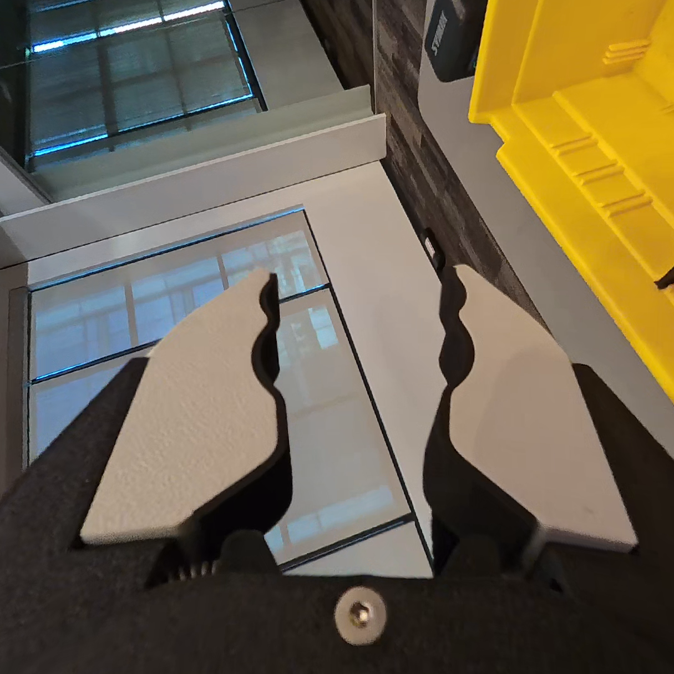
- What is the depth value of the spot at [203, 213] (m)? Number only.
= 3.374
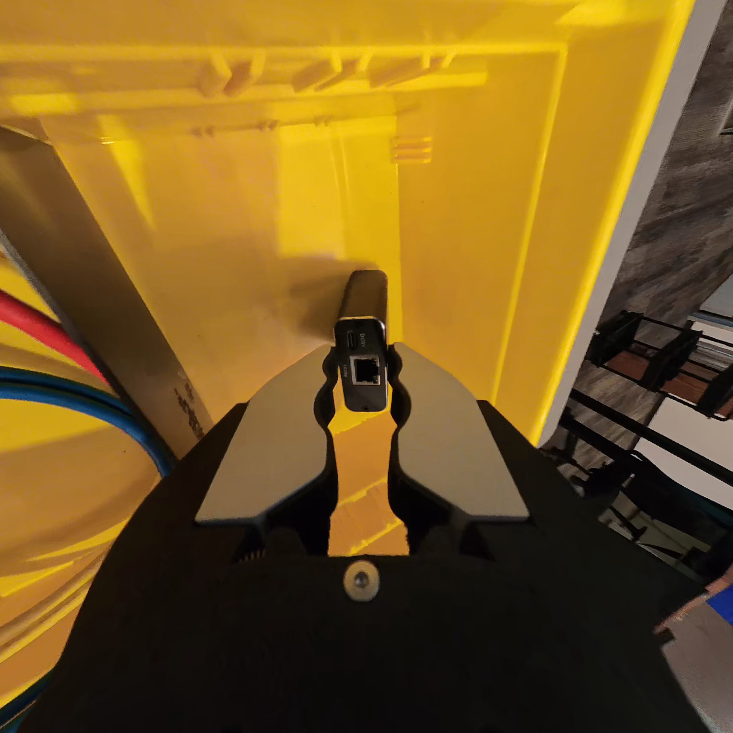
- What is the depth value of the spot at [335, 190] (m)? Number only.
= 0.147
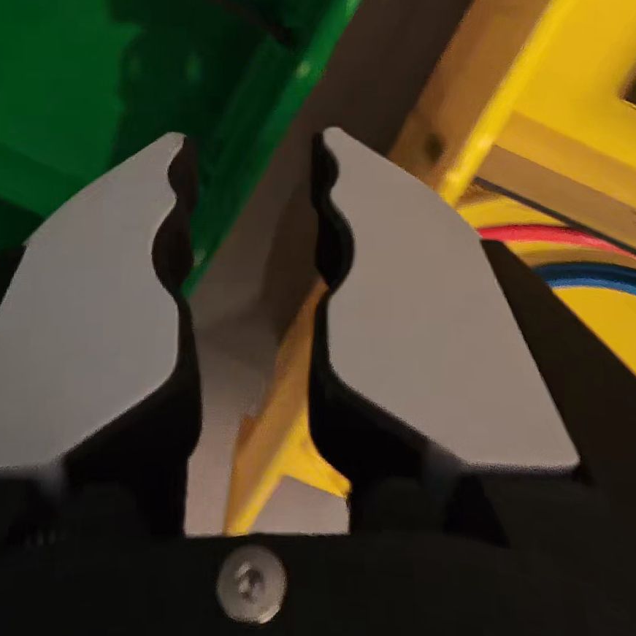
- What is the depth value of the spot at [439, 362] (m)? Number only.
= 0.080
